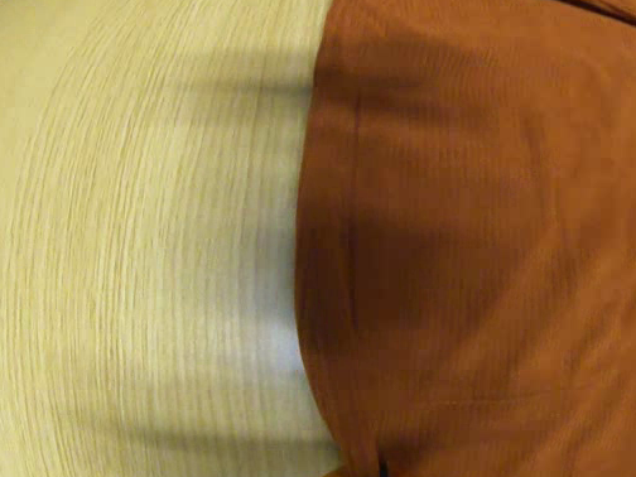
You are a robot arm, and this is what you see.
Seen from the camera, point [564, 429] lies at a depth of 14.5 cm.
Seen from the camera, the rust-orange ribbed garment @ [555, 249] lies at a depth of 15.5 cm.
Seen from the camera, point [332, 360] lies at a depth of 14.7 cm.
